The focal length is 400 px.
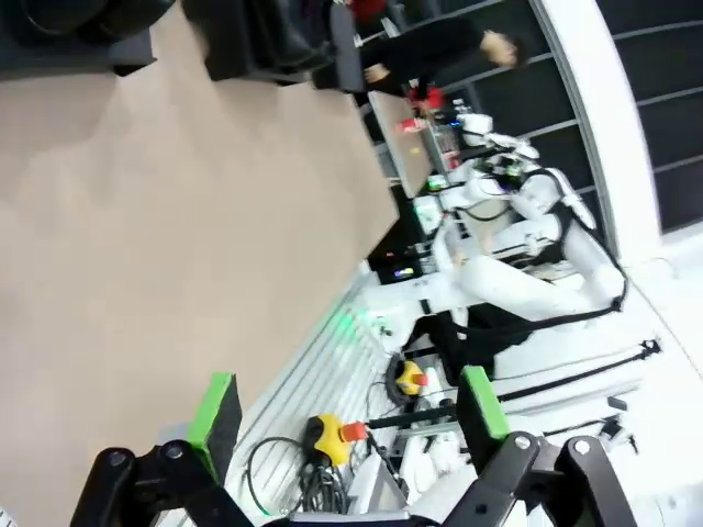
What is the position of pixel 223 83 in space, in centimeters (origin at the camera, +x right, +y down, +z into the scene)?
(-19.2, -28.1, 53.7)

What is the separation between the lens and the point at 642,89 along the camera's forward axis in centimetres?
323.3

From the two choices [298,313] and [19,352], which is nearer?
[19,352]

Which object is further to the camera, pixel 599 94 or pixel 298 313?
pixel 599 94

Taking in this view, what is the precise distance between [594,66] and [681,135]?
133.5 cm

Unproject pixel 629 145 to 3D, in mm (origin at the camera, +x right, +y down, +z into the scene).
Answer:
(3144, -1401, 3558)

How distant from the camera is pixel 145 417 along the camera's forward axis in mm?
294

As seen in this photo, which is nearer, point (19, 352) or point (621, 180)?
point (19, 352)

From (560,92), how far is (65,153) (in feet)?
15.825

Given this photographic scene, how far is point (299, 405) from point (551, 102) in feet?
14.912

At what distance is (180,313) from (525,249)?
320.2cm

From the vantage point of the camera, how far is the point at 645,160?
3.544 metres

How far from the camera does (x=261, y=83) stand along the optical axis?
2.133 ft

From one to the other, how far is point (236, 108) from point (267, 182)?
127 millimetres

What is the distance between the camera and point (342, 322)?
98.6cm

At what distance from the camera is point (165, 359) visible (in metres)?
0.335

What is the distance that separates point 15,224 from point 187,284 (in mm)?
191

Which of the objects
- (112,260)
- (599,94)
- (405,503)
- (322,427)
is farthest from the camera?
(599,94)

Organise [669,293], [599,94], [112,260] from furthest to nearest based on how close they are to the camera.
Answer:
1. [599,94]
2. [669,293]
3. [112,260]

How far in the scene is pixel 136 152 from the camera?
1.188 ft

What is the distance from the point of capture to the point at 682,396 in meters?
1.985

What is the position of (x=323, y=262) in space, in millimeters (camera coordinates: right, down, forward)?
(-47, -12, 683)

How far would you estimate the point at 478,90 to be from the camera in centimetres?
417.4
